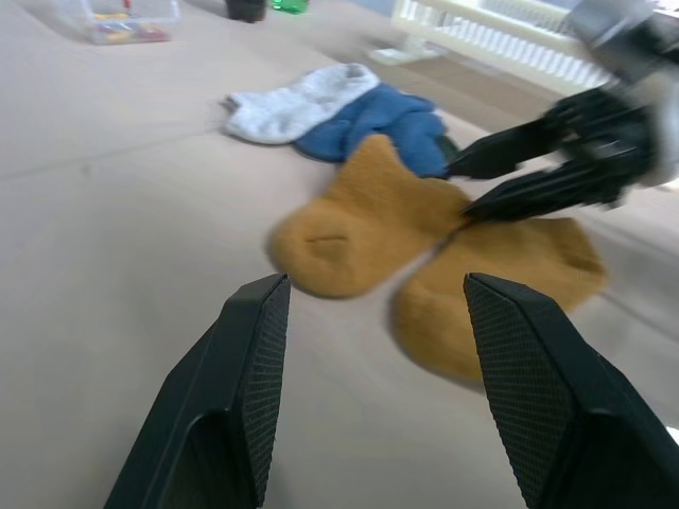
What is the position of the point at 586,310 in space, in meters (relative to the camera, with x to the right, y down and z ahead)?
(0.143, 0.032, 0.242)

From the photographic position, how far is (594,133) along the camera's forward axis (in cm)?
21.6

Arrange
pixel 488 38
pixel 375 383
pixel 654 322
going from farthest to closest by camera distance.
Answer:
pixel 488 38
pixel 654 322
pixel 375 383

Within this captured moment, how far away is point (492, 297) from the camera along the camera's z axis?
0.086 meters

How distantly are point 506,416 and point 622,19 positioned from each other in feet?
0.622

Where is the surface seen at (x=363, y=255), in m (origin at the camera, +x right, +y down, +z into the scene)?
(0.012, -0.001, 0.235)

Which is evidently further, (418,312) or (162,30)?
(162,30)

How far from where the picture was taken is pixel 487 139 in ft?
0.895

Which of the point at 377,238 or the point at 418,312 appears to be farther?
the point at 377,238

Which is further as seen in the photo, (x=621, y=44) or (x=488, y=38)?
(x=488, y=38)

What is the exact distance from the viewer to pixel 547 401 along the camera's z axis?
0.065 metres

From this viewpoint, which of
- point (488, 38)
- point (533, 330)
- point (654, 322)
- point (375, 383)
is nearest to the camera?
point (533, 330)

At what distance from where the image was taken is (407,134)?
0.343 meters

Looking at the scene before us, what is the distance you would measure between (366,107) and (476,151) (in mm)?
126

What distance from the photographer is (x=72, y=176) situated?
252 millimetres

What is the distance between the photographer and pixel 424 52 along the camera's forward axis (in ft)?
1.964

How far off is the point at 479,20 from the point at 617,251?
26.6 centimetres

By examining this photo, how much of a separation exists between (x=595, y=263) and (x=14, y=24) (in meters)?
0.586

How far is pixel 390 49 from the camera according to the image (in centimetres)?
60.2

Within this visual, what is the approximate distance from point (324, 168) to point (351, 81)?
0.133 metres

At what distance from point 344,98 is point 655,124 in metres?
0.244

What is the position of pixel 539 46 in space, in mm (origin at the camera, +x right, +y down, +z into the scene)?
(186, -198, 388)

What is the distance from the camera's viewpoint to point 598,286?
25.3cm
